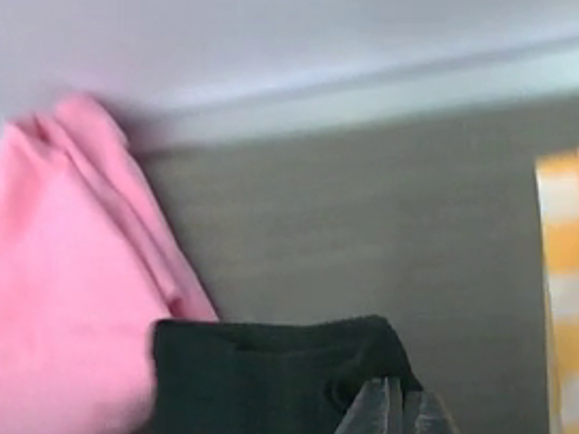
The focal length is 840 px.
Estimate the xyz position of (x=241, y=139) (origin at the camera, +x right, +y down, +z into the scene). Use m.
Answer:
(-0.027, -0.046, 0.522)

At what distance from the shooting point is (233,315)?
0.484 meters

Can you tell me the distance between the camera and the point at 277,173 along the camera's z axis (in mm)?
501

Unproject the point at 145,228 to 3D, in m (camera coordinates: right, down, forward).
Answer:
(-0.081, 0.008, 0.499)

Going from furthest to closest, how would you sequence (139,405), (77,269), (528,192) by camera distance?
1. (77,269)
2. (139,405)
3. (528,192)

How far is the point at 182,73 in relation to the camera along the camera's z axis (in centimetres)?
50.6

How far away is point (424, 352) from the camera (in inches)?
16.61

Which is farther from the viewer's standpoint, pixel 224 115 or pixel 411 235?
pixel 224 115

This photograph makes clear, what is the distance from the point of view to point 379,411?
123 mm

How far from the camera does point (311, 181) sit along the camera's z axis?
488 millimetres

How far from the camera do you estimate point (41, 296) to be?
517 millimetres

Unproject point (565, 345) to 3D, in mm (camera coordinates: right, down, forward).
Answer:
(132, 61, 383)

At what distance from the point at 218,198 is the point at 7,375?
0.162 metres

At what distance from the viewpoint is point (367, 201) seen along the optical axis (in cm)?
46.7

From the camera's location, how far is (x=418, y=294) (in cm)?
43.4

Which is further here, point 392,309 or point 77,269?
point 77,269

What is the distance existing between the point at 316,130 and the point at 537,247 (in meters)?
0.153

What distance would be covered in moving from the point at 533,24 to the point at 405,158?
0.320 ft

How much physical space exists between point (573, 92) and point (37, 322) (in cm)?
33.3

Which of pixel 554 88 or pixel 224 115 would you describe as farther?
pixel 224 115

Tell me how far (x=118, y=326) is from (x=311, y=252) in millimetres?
114

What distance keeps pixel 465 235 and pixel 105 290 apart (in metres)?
0.203

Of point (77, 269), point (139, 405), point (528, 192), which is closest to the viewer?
point (528, 192)
